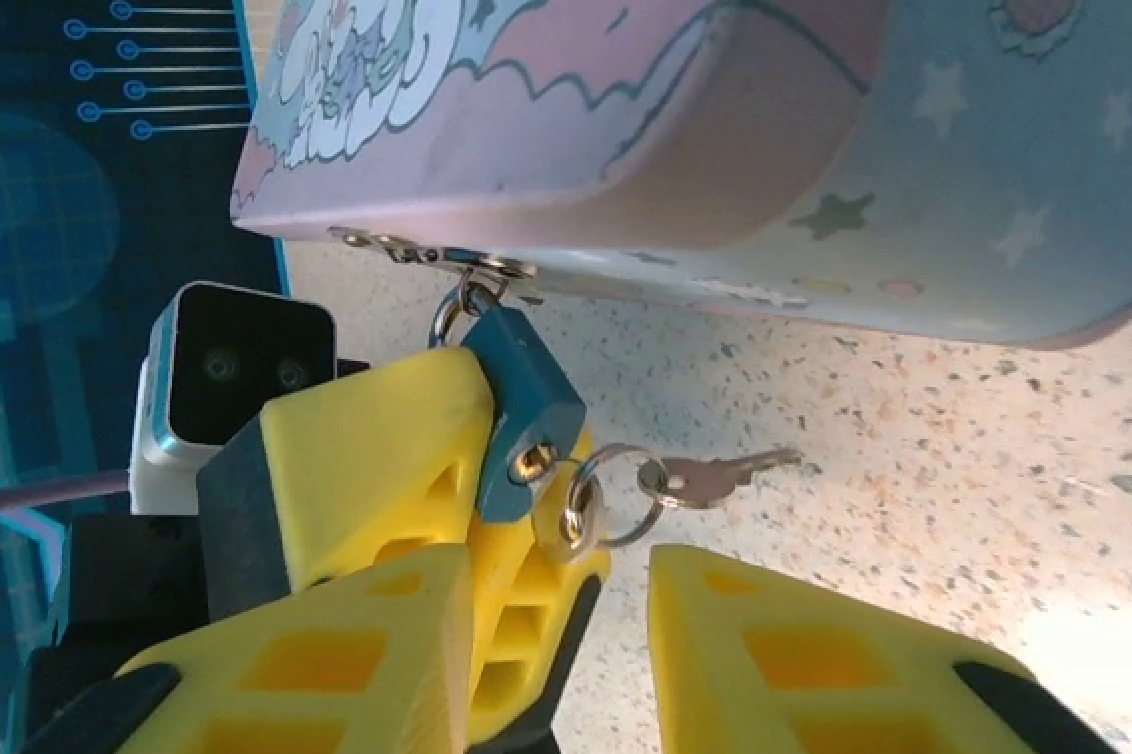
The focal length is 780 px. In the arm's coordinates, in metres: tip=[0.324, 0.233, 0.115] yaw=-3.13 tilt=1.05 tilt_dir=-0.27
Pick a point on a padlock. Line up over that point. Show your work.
Padlock: pixel (522, 393)
Where the gripper would land: (1039, 410)
Gap right in the image ≈ -0.025 m
Gap up in the image ≈ 0.014 m
Image right, in the arm's axes = (cos(yaw), sin(yaw)) = (cos(-3.13), sin(-3.13)) = (-1.000, -0.012)
Image up, in the arm's axes = (-sin(yaw), cos(yaw)) = (0.012, -1.000)
Move = gap right × image right + gap up × image up = -0.025 × (-1.000, -0.012) + 0.014 × (0.012, -1.000) = (0.025, -0.014) m
New position = tip + move = (0.324, 0.233) + (0.025, -0.014) = (0.349, 0.219) m
Length of the move = √(0.025² + (-0.014)²) = 0.029 m
Lined up before moving (within 0.02 m)? 0.029 ≥ 0.02, so no
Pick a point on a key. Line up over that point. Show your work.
Key: pixel (581, 511)
Where the gripper would land: (1039, 410)
Gap right in the image ≈ -0.025 m
Gap up in the image ≈ -0.008 m
Image right, in the arm's axes = (cos(yaw), sin(yaw)) = (cos(-3.13), sin(-3.13)) = (-1.000, -0.012)
Image up, in the arm's axes = (-sin(yaw), cos(yaw)) = (0.012, -1.000)
Move = gap right × image right + gap up × image up = -0.025 × (-1.000, -0.012) + (-0.008) × (0.012, -1.000) = (0.025, 0.008) m
New position = tip + move = (0.324, 0.233) + (0.025, 0.008) = (0.349, 0.241) m
Length of the move = √(0.025² + 0.008²) = 0.026 m
Lined up before moving (within 0.02 m)? 0.026 ≥ 0.02, so no
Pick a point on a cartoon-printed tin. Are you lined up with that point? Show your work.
Cartoon-printed tin: pixel (705, 64)
Where the gripper would land: (1039, 410)
Gap right in the image ≈ 0.030 m, after correcting for the viewing angle (in raw pixels, the point is left of the landing spot)
Gap up in the image ≈ 0.058 m
Image right, in the arm's axes = (cos(yaw), sin(yaw)) = (cos(-3.13), sin(-3.13)) = (-1.000, -0.012)
Image up, in the arm's axes = (-sin(yaw), cos(yaw)) = (0.012, -1.000)
Move = gap right × image right + gap up × image up = 0.030 × (-1.000, -0.012) + 0.058 × (0.012, -1.000) = (-0.029, -0.058) m
New position = tip + move = (0.324, 0.233) + (-0.029, -0.058) = (0.295, 0.175) m
Length of the move = √((-0.029)² + (-0.058)²) = 0.065 m
Lined up (within 0.02 m)? 0.065 ≥ 0.02, so no
